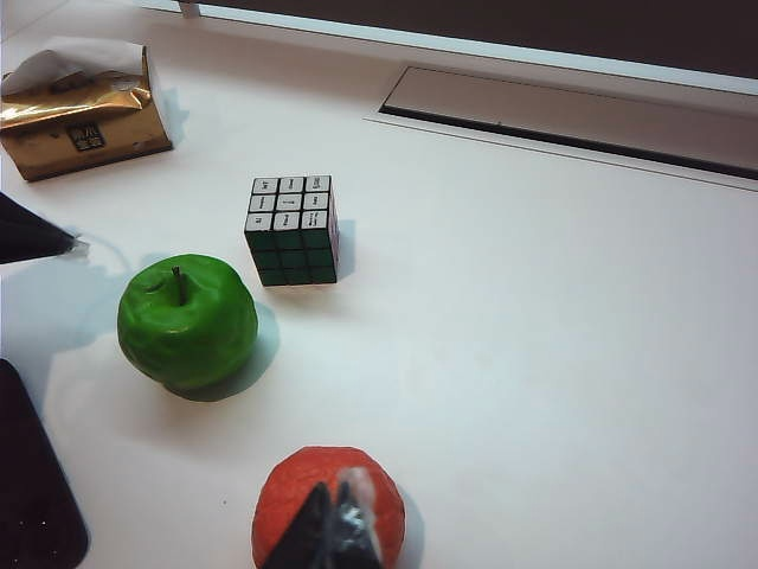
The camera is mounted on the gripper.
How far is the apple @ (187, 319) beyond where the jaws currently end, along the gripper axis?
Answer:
The apple @ (187, 319): 18.1cm.
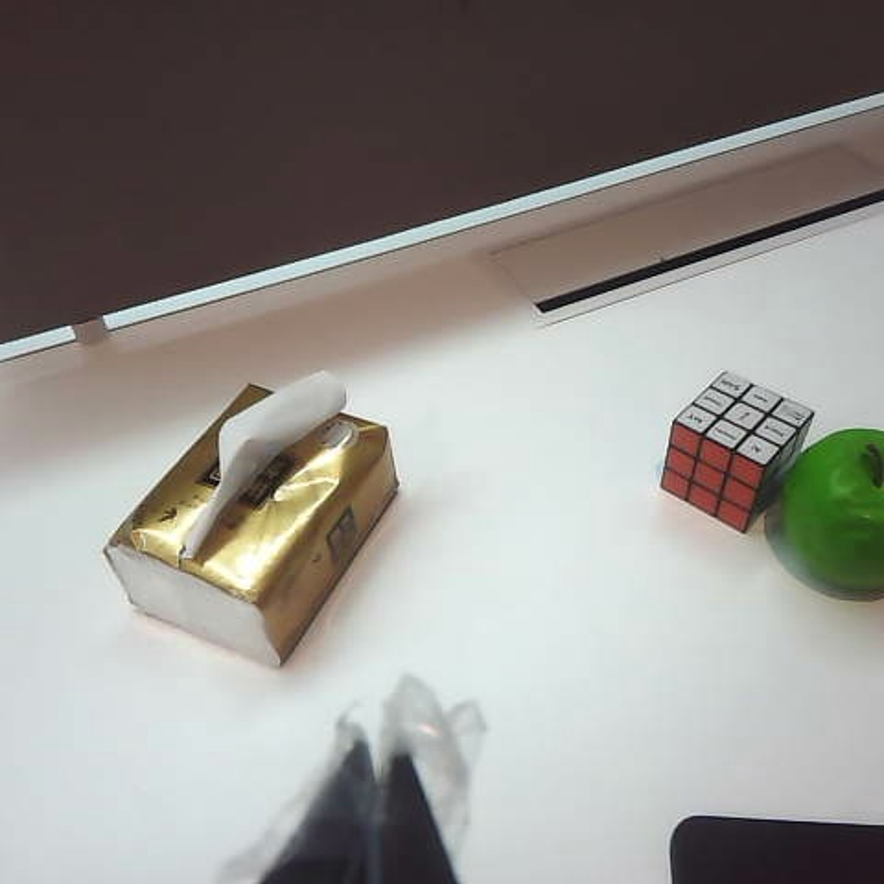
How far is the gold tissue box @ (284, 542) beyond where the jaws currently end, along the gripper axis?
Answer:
The gold tissue box @ (284, 542): 28.1cm.
